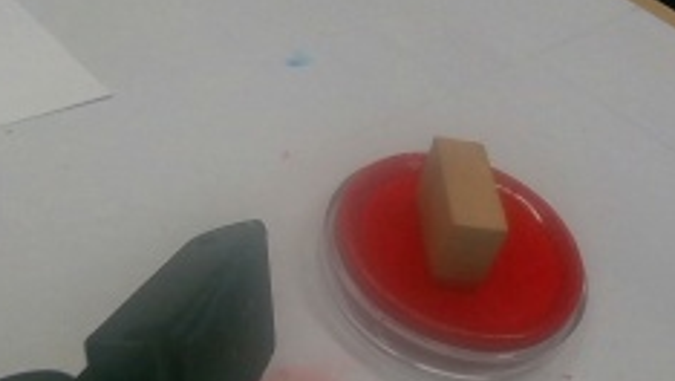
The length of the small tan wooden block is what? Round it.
~4 centimeters.
